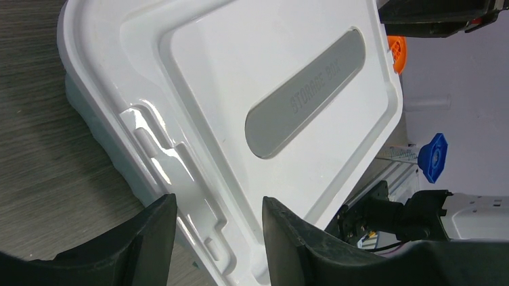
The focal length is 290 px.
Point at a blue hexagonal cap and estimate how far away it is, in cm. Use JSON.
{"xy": [434, 150], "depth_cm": 32.5}
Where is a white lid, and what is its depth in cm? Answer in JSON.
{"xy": [181, 65], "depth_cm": 14.4}
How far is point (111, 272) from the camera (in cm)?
6.2
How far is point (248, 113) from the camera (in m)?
0.174
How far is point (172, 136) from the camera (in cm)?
14.3
